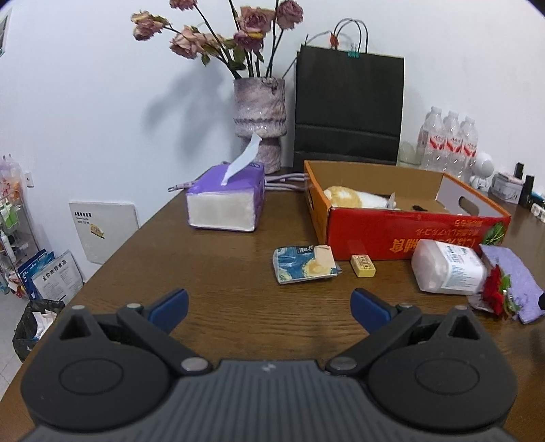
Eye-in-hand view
Does the small yellow block near x=363, y=265 have to shift right or left so it's in the horizontal middle of the photo?
A. left
B. right
A. left

How far should the blue-and-yellow flat packet near x=305, y=264 move left/right, up/down and forward/back, in the camera's frame, to reach where the small yellow block near x=363, y=265 is?
A. 7.0 centimetres to the right / 0.4 centimetres down / 0.5 centimetres forward
B. 7.0 centimetres to the left / 0.4 centimetres down / 0.5 centimetres forward
A. 7.0 centimetres to the right / 0.4 centimetres down / 0.5 centimetres forward

